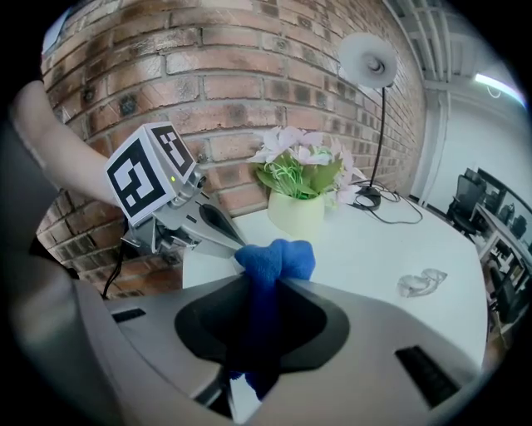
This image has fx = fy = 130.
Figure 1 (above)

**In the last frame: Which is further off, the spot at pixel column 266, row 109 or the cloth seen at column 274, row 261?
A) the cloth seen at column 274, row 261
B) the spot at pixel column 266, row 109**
B

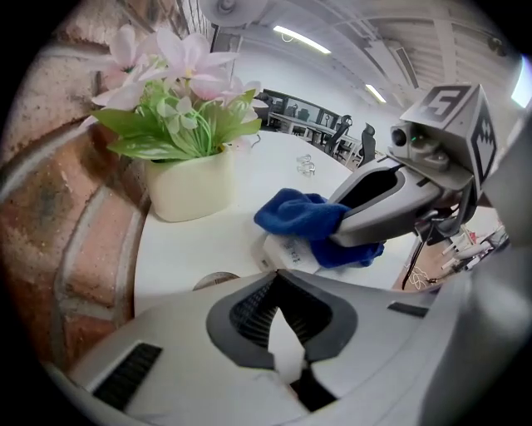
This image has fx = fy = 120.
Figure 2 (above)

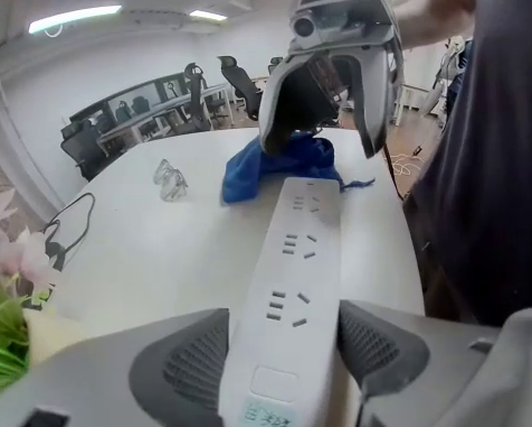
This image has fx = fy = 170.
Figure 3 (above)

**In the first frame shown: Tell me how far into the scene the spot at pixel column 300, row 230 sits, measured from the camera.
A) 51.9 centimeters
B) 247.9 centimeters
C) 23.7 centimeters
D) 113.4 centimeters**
C

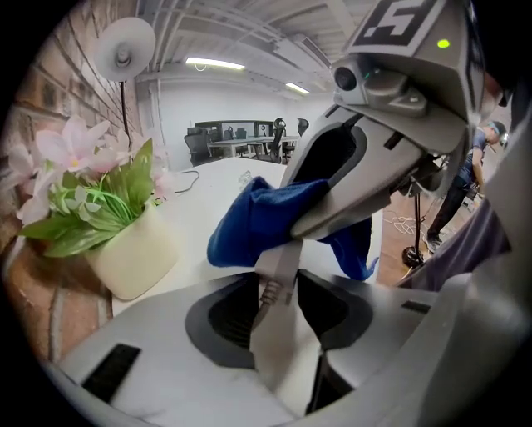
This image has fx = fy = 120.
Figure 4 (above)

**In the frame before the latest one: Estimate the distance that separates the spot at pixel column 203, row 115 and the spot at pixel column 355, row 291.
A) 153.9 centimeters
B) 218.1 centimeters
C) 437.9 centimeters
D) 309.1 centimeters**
B

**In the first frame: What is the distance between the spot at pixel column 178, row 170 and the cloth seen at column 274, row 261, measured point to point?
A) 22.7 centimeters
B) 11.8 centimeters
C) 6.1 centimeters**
B

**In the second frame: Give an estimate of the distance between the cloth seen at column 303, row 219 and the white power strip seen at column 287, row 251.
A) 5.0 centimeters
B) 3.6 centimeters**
B

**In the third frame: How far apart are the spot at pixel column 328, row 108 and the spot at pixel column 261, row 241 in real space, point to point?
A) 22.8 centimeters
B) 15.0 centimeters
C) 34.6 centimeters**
B

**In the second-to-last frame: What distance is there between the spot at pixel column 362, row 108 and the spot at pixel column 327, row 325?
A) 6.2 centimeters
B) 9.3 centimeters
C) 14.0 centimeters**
C

